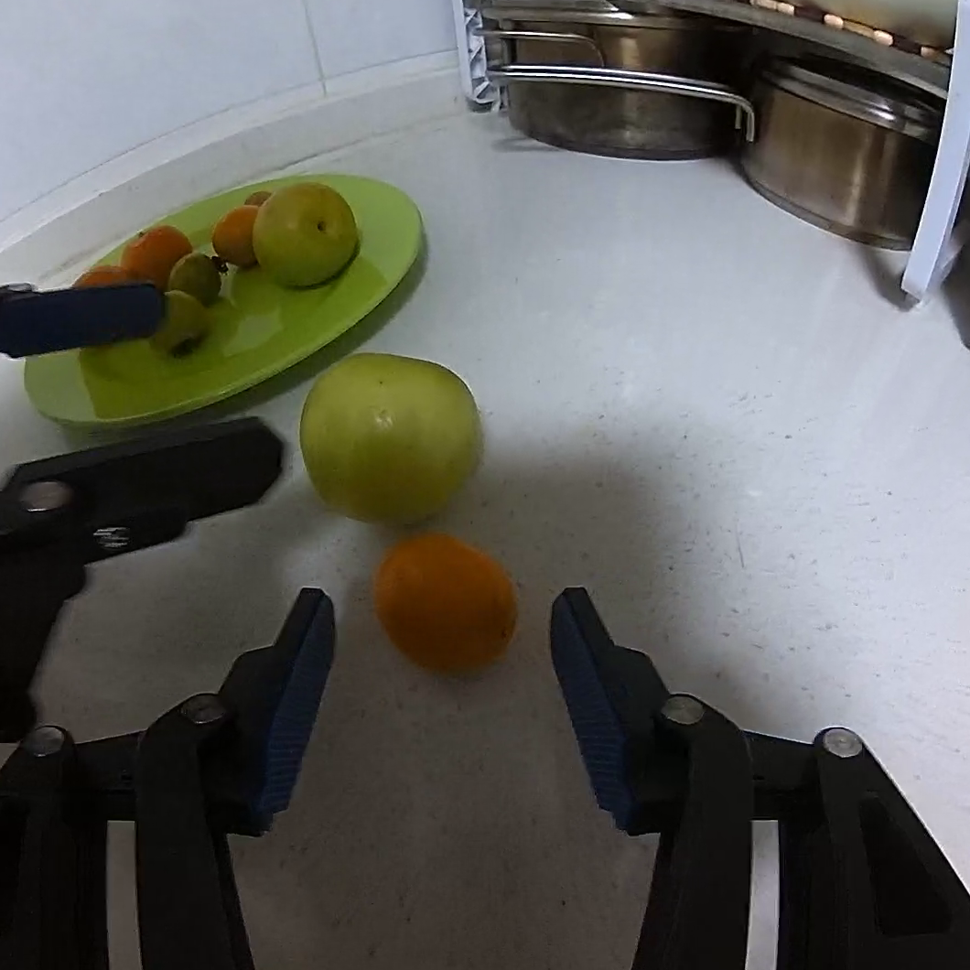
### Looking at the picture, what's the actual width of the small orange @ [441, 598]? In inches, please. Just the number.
1.4

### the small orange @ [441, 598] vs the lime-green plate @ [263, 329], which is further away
lime-green plate

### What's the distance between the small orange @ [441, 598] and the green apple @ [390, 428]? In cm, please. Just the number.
4.3

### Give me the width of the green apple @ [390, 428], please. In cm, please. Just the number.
4.8

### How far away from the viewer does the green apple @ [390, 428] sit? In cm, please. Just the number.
13.7

